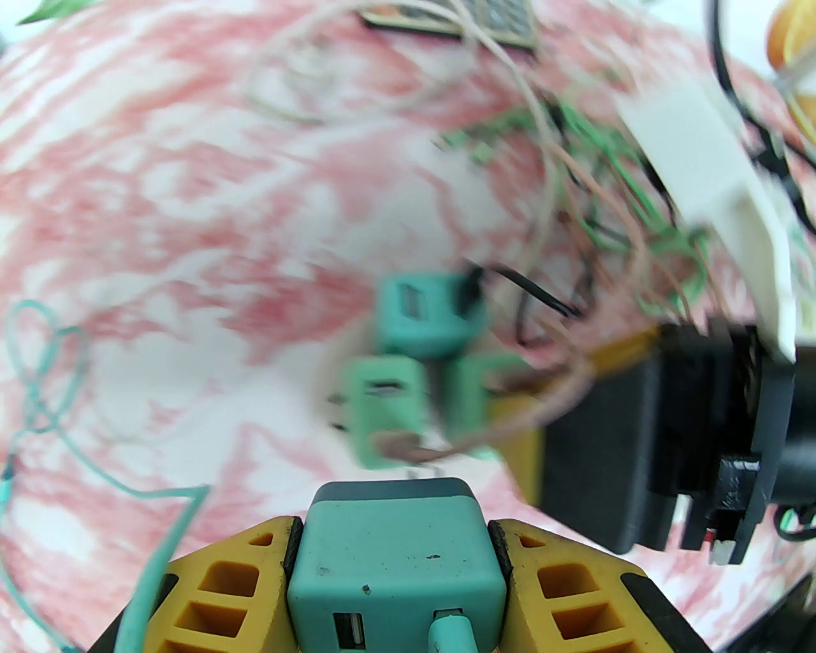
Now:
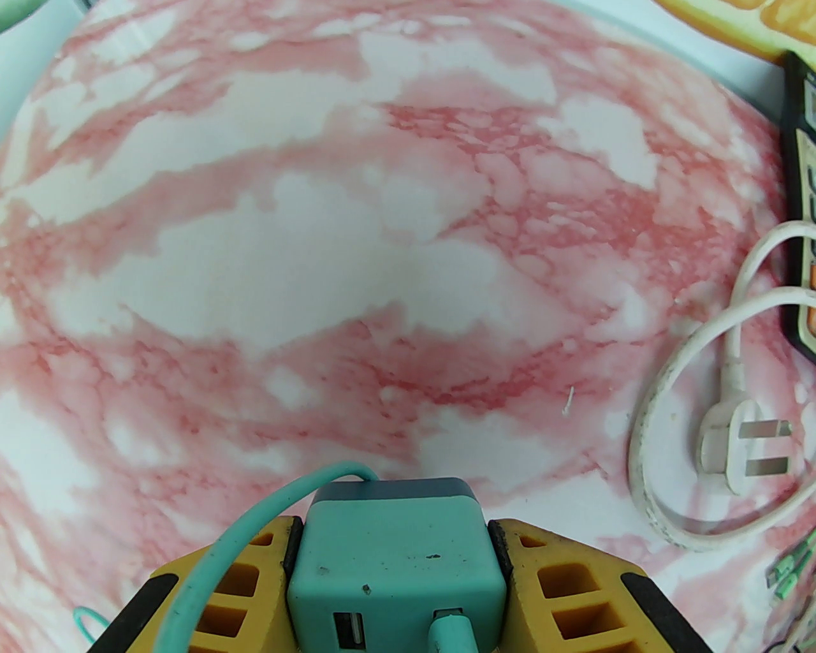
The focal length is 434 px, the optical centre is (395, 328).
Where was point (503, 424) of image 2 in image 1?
[180, 105]
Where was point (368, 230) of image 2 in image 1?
[128, 75]
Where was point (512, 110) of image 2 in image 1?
[187, 16]
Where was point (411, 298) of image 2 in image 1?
[143, 85]
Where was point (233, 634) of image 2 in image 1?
on the gripper
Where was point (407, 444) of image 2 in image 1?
[143, 126]
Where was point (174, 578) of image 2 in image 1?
on the gripper
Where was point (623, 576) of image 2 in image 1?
on the gripper
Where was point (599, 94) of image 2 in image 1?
out of view
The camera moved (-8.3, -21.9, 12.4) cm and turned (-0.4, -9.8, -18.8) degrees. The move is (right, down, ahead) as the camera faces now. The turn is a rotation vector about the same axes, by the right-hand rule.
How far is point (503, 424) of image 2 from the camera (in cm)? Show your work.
In image 1: (180, 105)
Lens distortion: too large to triangulate
Depth: about 13.0 cm
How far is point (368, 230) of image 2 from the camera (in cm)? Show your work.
In image 1: (128, 75)
Lens distortion: too large to triangulate
Depth: about 13.9 cm
